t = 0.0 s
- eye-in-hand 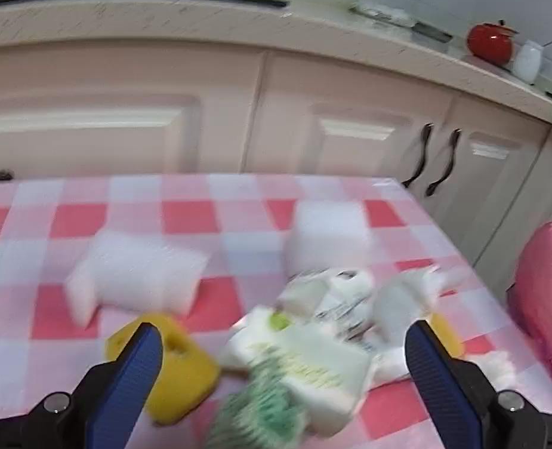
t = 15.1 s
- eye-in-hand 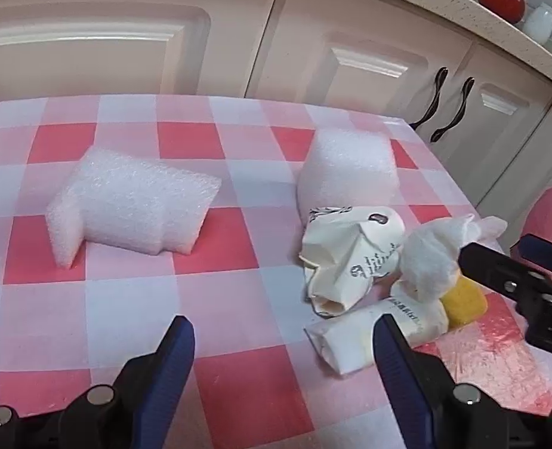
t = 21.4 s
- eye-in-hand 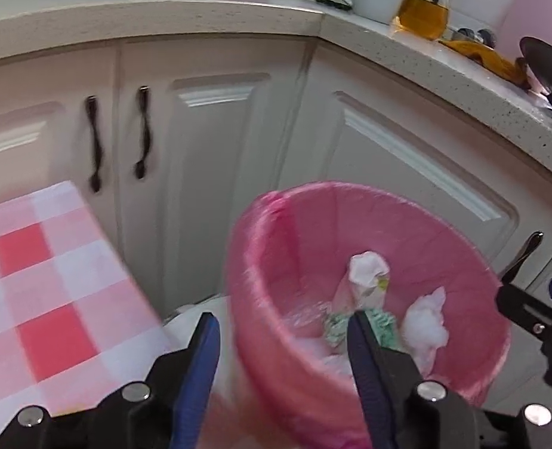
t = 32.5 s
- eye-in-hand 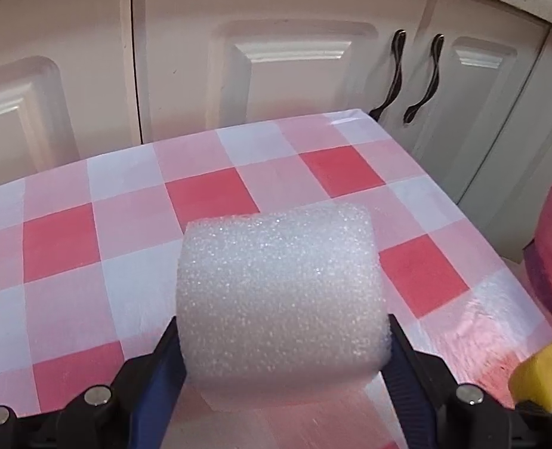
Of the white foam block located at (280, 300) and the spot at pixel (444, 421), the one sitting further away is the white foam block located at (280, 300).
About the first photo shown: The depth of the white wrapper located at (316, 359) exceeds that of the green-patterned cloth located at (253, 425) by 65 mm.
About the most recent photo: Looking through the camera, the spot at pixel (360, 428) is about 169 mm away.
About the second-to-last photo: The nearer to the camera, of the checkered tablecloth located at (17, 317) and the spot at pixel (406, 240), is the checkered tablecloth located at (17, 317).
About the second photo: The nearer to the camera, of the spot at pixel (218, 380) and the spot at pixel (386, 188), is the spot at pixel (218, 380).
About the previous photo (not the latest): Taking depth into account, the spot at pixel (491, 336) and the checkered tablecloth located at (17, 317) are 400 mm apart.
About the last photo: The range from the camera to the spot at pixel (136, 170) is 272 mm.
